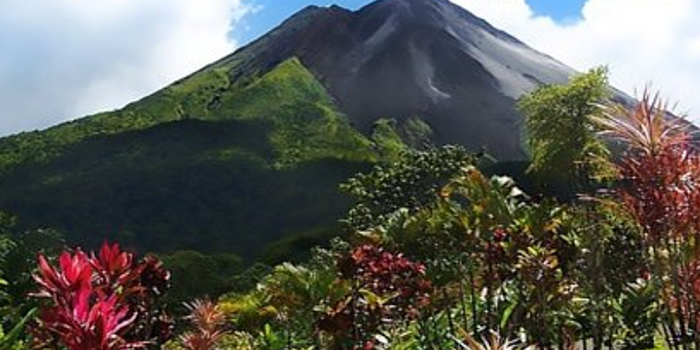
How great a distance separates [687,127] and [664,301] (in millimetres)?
1643

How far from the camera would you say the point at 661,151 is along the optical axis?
8.11 metres

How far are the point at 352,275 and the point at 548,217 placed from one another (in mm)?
6609

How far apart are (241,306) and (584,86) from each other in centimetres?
845

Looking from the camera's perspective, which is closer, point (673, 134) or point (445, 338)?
point (673, 134)

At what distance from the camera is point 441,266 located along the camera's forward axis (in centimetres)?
3406

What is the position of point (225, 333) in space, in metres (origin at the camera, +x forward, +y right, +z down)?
(19.52, -2.75, 3.52)

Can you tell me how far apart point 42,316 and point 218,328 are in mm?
13435

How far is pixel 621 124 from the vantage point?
8.15 meters

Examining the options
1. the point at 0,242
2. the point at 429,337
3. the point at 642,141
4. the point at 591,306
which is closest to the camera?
the point at 642,141

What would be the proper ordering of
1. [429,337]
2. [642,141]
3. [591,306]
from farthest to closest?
[429,337], [591,306], [642,141]

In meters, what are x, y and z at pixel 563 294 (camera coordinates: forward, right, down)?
(18.55, 4.50, 2.51)

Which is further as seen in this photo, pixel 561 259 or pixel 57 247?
pixel 57 247

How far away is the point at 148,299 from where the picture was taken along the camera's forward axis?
1285 centimetres

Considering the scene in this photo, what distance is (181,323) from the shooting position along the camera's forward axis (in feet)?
152

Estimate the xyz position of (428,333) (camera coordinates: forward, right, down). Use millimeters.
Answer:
(28776, 2554, 5189)

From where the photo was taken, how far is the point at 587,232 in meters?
13.6

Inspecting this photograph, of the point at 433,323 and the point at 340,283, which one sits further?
the point at 433,323

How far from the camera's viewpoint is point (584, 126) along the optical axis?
15.2 m

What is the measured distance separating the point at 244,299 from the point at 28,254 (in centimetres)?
3969

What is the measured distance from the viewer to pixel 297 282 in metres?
16.1

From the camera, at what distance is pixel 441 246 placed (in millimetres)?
33664

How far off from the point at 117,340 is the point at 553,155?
11113mm
